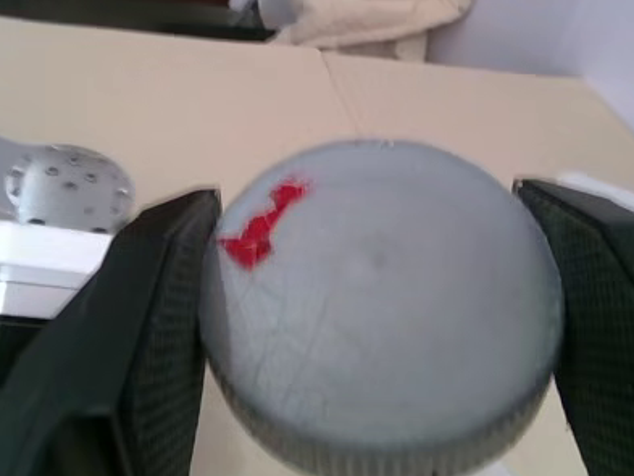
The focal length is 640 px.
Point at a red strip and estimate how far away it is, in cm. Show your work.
Position in the image: (249, 249)
Edge pixels: (233, 257), (309, 187)
Span in the image = sqrt((309 - 233)^2 + (257 - 187)^2) = 103 px
Actual span: about 1.5 cm
Distance = focal length * actual span / span in the image = 640 * 1.5 / 103 = 9.3 cm
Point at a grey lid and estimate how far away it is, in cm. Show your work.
Position in the image: (381, 308)
Edge pixels: (200, 313), (560, 313)
Span in the image = 560 - 200 = 360 px
Actual span: about 4.6 cm
Distance = focal length * actual span / span in the image = 640 * 4.6 / 360 = 8.2 cm
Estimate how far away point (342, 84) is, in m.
0.731
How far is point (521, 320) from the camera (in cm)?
7.9
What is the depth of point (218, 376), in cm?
8.0
